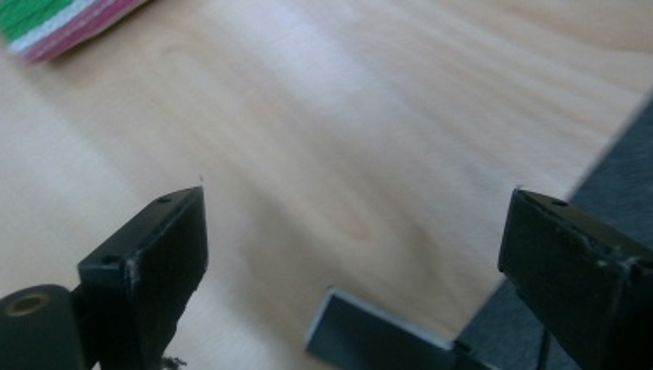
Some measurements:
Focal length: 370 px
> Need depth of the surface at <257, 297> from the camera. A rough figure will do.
Close to 13 centimetres.
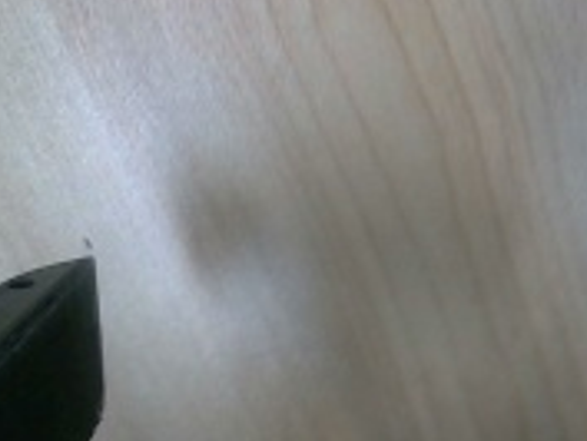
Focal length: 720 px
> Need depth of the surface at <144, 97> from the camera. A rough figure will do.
Close to 13 centimetres.
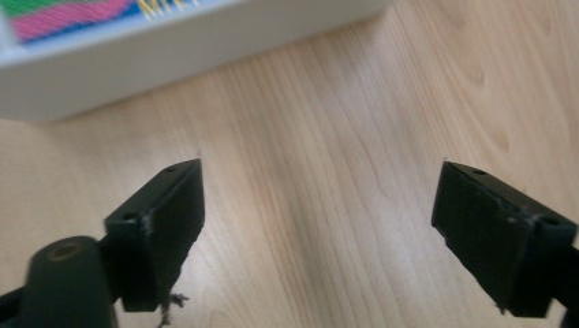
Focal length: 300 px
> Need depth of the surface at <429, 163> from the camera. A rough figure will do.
Close to 20 centimetres.
